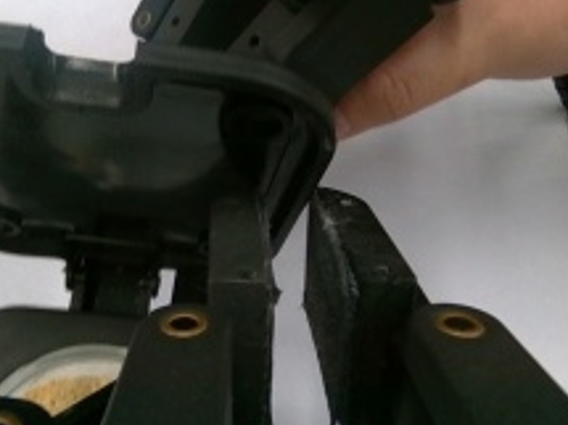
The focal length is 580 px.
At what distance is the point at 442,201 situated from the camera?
0.273 metres

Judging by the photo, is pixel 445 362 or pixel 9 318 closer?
pixel 445 362

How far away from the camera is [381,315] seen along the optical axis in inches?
3.21

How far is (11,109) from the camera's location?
0.072 metres

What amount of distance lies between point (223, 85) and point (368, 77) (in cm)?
7.7

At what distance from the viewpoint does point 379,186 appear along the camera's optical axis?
26.9 cm

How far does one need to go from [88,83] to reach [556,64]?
132 millimetres

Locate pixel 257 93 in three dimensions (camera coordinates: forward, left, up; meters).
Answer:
(0.072, 0.003, 0.015)

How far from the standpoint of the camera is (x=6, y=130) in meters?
0.076

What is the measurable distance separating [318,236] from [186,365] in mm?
43

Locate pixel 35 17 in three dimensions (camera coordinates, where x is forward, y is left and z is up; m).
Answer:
(0.274, 0.123, 0.097)

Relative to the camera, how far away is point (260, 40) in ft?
0.444

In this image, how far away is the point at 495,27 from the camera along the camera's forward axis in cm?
14.3

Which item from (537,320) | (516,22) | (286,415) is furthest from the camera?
(537,320)

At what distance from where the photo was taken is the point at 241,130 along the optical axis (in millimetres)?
79

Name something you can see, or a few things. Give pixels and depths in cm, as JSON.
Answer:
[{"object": "hinged black lid", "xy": [67, 133], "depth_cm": 7.8}]

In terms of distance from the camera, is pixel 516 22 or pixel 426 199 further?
pixel 426 199

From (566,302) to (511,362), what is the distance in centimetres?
21.8
